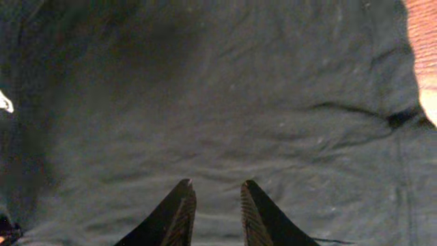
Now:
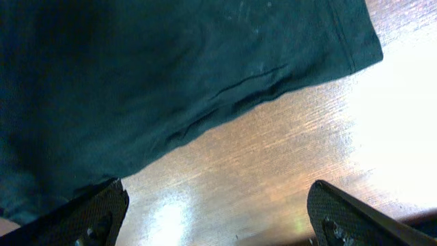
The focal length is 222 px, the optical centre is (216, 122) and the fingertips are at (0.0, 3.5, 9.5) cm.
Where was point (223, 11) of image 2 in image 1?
[307, 180]
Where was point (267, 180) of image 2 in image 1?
out of view
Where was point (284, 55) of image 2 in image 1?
[352, 235]
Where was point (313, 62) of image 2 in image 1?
out of view
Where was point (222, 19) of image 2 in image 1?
[303, 185]
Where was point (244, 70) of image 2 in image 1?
[309, 230]
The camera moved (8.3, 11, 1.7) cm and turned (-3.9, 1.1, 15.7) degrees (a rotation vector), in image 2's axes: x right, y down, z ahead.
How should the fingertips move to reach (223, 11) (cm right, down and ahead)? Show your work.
In image 1: (307, 180)
Lens distortion: small
Corrected for the turn = (307, 180) rotated by (3.9, -1.1, -15.7) degrees = (311, 138)
Disparity in y = 138 - 11 = 127 px
Pixels from centre = 138 - 122 = 16 px
Depth = (focal length * move down - pixels from centre * move ahead) / disparity = (222 * 11 - 16 * 1.7) / 127 = (2442 - 27.2) / 127 = 2414.8 / 127 = 19.0 cm
Right of the camera = (x - centre x) * depth / focal length = (223 - 216) * 19.0 / 222 = 0.6 cm
Down from the camera = (y - centre y) * depth / focal length = (11 - 122) * 19.0 / 222 = -9.5 cm
Offset = (right, down, depth) - fingertips = (0.6, -9.5, 19.0) - (0.0, 3.5, 9.5) = (0.6, -13.0, 9.5) cm
Would the fingertips close on that exact spot? no
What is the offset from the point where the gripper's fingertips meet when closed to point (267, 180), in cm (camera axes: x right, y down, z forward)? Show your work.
In image 1: out of view, so can't triangulate
Depth ≈ 23.7 cm
Right of the camera = (x - centre x) * depth / focal length = (267 - 216) * 23.7 / 222 = 5.4 cm
Down from the camera = (y - centre y) * depth / focal length = (180 - 122) * 23.7 / 222 = 6.2 cm
Offset = (right, down, depth) - fingertips = (5.4, 6.2, 23.7) - (0.0, 3.5, 9.5) = (5.4, 2.7, 14.2) cm
Would the fingertips close on that exact spot? no
